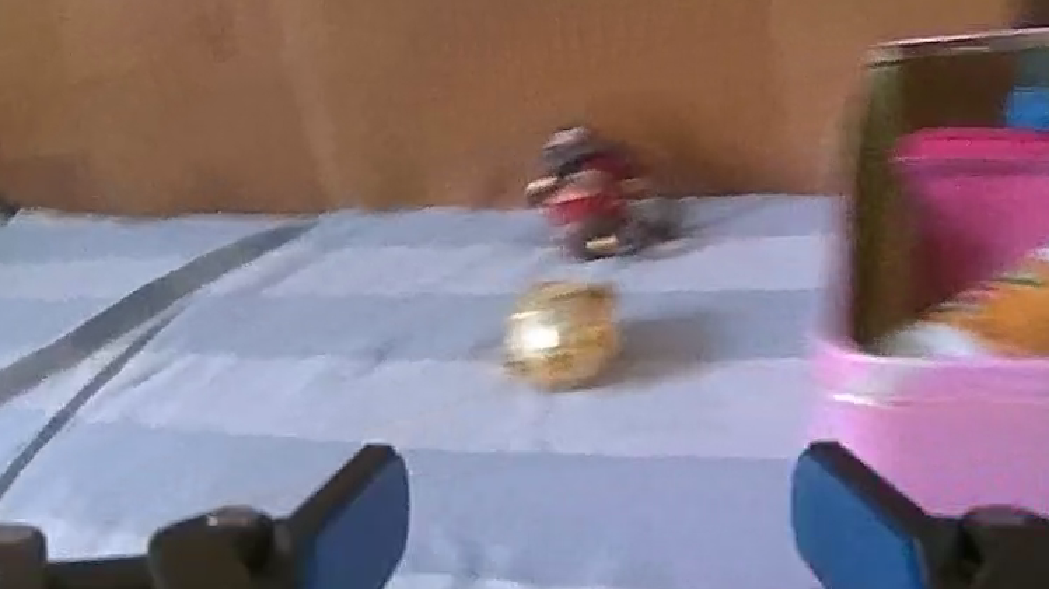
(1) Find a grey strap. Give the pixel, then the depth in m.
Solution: column 10, row 386, 0.41 m
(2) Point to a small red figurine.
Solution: column 594, row 200
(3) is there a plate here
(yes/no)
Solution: no
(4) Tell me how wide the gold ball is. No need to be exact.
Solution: Just about 0.04 m.
